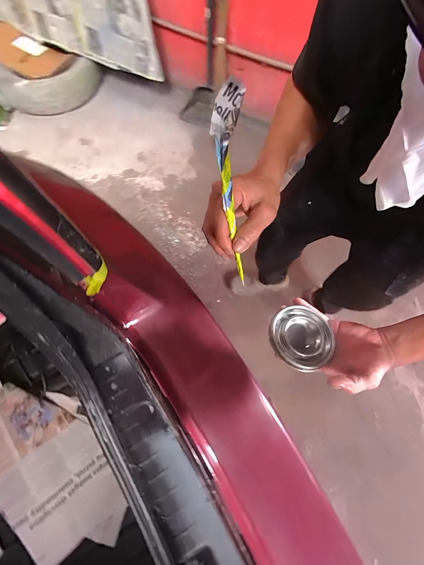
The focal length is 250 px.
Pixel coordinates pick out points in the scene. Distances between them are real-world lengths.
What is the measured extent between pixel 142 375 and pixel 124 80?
175.7 cm

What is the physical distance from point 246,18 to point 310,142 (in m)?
1.102

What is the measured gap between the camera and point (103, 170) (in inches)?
56.43

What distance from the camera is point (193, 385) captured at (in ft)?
1.579

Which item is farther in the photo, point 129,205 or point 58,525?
point 129,205

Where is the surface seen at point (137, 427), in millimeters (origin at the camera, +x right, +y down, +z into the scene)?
(-106, 208, 369)

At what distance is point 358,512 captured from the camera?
0.994 metres

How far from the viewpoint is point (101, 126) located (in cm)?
156.8

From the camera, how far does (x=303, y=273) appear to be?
3.891 ft

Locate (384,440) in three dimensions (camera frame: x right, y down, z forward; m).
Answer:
(0.736, 0.671, 1.079)

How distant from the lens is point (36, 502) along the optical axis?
45.1 cm

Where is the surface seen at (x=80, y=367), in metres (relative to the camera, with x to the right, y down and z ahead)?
(-0.168, 0.108, 0.328)

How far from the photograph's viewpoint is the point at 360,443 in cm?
106.0

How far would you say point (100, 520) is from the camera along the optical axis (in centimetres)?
47.6

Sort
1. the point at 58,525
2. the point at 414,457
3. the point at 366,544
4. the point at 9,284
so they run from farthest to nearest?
the point at 414,457, the point at 366,544, the point at 58,525, the point at 9,284

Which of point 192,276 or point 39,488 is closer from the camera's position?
point 39,488

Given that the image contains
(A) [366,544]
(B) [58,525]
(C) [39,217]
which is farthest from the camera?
(A) [366,544]

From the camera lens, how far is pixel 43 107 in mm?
1587

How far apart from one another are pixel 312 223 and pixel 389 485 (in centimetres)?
116.1

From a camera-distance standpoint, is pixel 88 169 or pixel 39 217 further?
pixel 88 169

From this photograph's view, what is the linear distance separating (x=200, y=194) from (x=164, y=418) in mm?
1179

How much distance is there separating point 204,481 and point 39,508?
318mm

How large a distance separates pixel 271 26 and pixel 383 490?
1.938 metres
